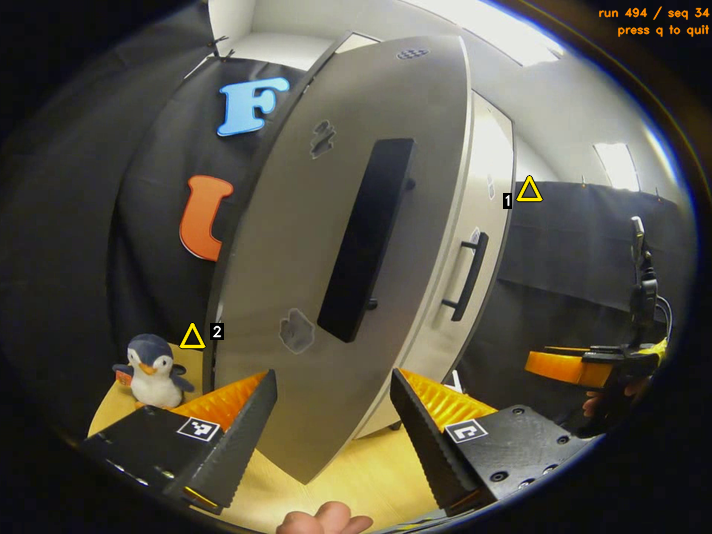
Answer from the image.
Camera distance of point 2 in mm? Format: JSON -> {"result_mm": 788}
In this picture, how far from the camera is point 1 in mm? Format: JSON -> {"result_mm": 1099}
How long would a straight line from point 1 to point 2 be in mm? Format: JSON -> {"result_mm": 2002}
